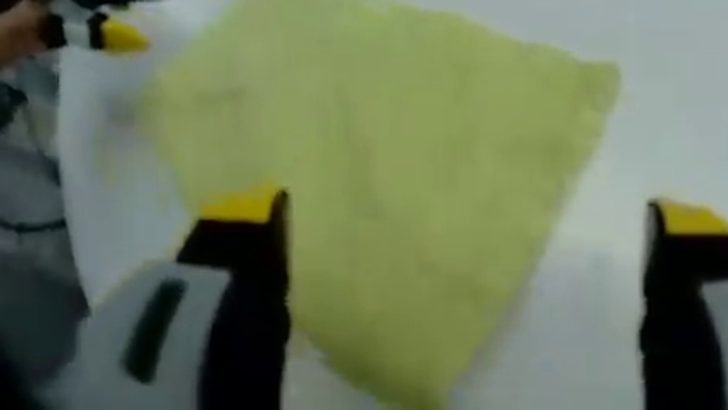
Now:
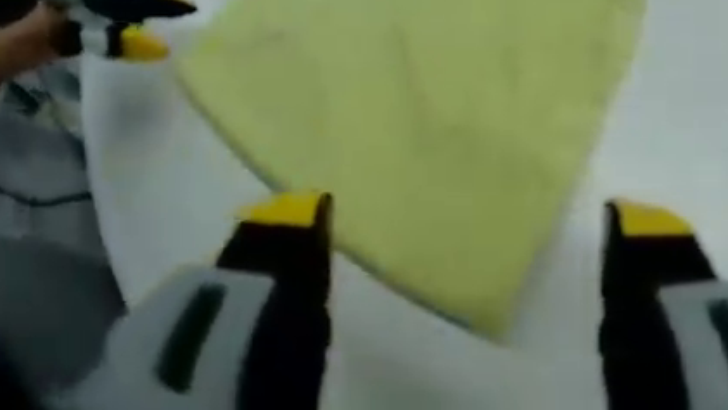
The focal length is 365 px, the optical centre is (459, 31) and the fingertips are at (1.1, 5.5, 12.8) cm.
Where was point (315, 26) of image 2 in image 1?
[271, 83]
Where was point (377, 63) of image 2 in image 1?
[327, 138]
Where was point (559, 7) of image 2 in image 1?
[519, 94]
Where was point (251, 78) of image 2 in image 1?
[210, 127]
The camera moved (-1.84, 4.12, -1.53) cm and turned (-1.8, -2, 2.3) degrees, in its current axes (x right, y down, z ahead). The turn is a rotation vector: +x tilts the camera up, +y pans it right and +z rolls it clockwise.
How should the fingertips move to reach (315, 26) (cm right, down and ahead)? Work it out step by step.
Match in image 1: (271, 83)
Lens distortion: too large to triangulate
Estimated depth ≈ 26.9 cm
Right of the camera ≈ -11.3 cm
Down from the camera ≈ -0.4 cm
From the fingertips = (right, down, depth) − fingertips = (-11.3, -0.4, 26.9) − (1.1, 5.5, 12.8) = (-12.4, -5.9, 14.1) cm
Between the fingers? no
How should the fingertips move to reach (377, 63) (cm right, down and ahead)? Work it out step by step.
Match in image 1: (327, 138)
Lens distortion: too large to triangulate
Estimated depth ≈ 22.5 cm
Right of the camera = (x − centre x) × depth ÷ focal length = (377 − 459) × 22.5 ÷ 365 = -5.1 cm
Down from the camera = (y − centre y) × depth ÷ focal length = (63 − 31) × 22.5 ÷ 365 = 2.0 cm
From the fingertips = (right, down, depth) − fingertips = (-5.1, 2.0, 22.5) − (1.1, 5.5, 12.8) = (-6.2, -3.5, 9.7) cm
Between the fingers? no
